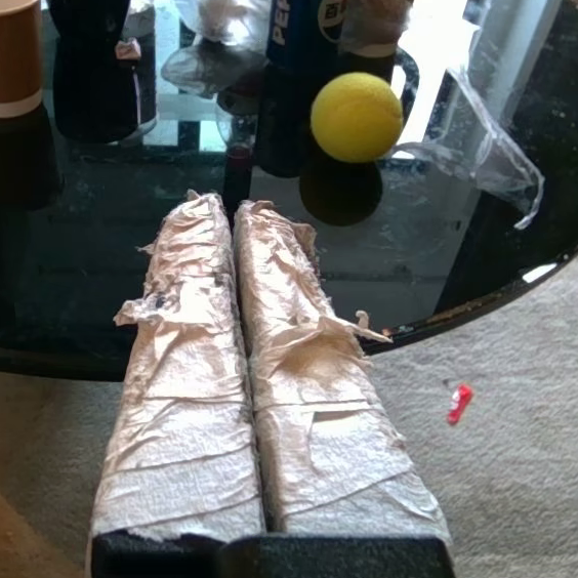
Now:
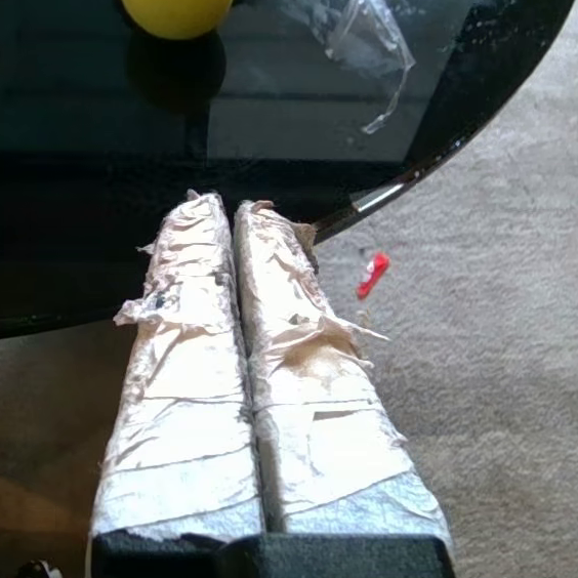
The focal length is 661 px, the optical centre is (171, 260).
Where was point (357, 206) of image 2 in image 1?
[527, 279]
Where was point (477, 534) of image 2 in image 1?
out of view
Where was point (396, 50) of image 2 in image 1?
[525, 172]
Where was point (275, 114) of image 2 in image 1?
[442, 215]
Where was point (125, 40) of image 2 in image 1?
[311, 165]
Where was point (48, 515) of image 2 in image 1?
out of view
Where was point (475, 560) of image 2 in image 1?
out of view
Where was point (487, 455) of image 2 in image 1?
out of view
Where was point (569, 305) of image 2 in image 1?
out of view
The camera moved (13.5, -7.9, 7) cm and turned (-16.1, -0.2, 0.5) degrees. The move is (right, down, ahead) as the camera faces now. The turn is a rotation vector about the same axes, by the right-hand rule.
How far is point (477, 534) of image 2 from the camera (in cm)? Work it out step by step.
Match in image 1: out of view, so can't triangulate
Depth ≈ 65.6 cm
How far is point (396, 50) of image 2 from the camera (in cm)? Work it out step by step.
Match in image 1: (525, 172)
Lens distortion: small
Without the rotation = (525, 172) rotated by (16.1, 0.2, -0.5) degrees = (556, -34)
Disparity in x = 556 - 396 = 160 px
Pixels from centre = 556 - 171 = 385 px
Depth = (focal length · move right - pixels from centre · move ahead) / disparity = (661 · 13.5 - 385 · 7) / 160 = (8923.5 - 2695) / 160 = 6228.5 / 160 = 38.9 cm
